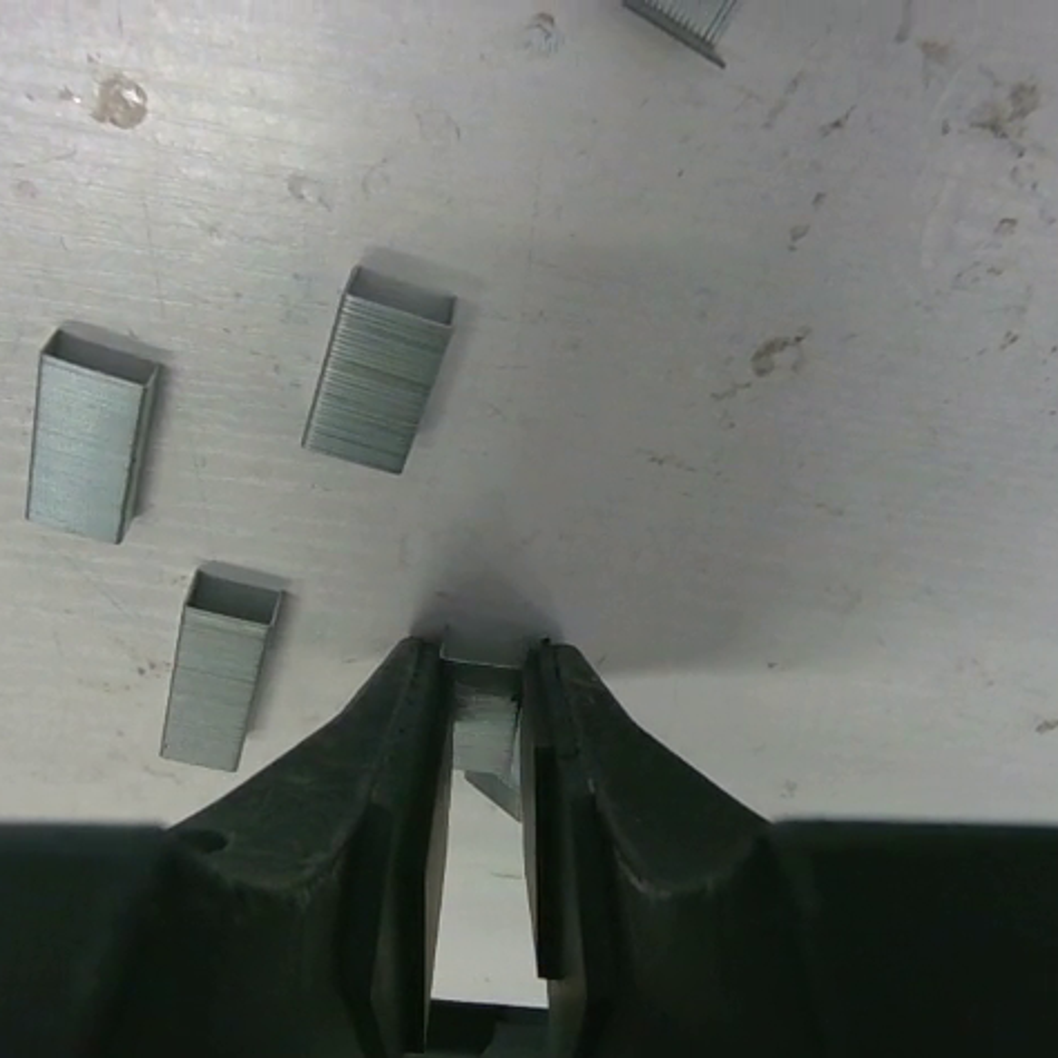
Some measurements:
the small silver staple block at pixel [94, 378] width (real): 1.3 cm
